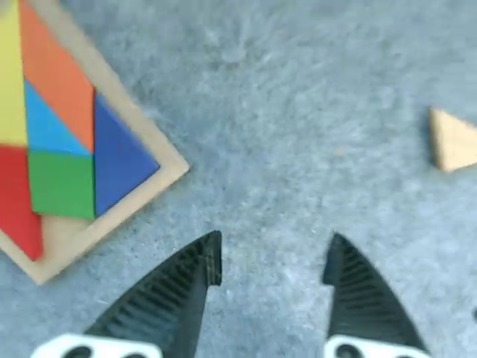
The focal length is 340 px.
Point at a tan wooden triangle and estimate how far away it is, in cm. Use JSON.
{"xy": [455, 136], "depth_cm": 15.9}
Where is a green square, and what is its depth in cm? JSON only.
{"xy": [62, 177], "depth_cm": 18.1}
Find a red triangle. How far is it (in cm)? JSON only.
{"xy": [20, 223], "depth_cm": 19.1}
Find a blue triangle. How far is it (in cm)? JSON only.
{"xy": [48, 134], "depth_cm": 17.4}
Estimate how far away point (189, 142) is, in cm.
17.9
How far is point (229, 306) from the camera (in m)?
0.206
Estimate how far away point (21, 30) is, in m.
0.161
